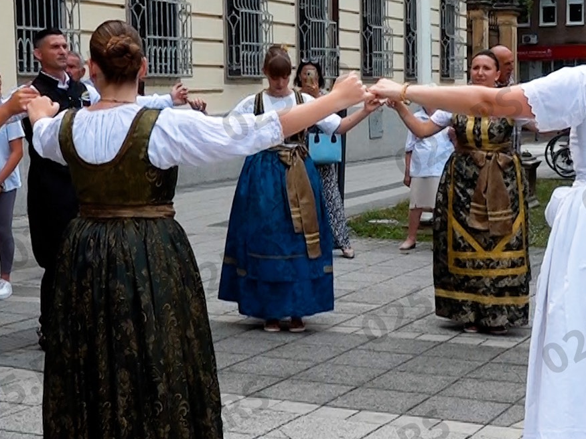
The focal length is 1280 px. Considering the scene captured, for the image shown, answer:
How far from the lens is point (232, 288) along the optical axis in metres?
8.31

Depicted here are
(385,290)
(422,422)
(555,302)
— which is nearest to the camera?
(555,302)

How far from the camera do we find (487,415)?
595cm

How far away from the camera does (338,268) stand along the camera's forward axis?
36.3 feet

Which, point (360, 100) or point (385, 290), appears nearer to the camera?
point (360, 100)

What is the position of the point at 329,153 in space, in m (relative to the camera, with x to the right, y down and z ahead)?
(0.31, -0.55, 10.71)

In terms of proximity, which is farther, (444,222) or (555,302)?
(444,222)

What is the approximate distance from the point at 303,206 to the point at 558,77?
14.2 ft

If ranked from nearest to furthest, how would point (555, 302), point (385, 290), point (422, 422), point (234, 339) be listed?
point (555, 302) → point (422, 422) → point (234, 339) → point (385, 290)

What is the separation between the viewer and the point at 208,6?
18310 millimetres

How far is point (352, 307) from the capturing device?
907 cm

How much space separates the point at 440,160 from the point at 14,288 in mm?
4296

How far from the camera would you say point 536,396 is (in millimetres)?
3901

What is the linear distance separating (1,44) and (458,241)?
7150mm

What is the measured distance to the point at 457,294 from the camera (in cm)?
809

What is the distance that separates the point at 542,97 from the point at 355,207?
11766 mm

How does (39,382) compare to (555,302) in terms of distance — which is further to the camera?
(39,382)

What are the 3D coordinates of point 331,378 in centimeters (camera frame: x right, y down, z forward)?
(20, 85, 680)

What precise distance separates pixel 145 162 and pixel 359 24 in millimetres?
20427

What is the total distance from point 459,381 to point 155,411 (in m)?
3.09

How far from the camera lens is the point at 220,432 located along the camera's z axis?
4.02 metres

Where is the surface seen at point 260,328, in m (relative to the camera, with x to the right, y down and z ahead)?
(-0.21, 0.71, 8.25)

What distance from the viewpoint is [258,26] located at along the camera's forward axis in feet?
65.1
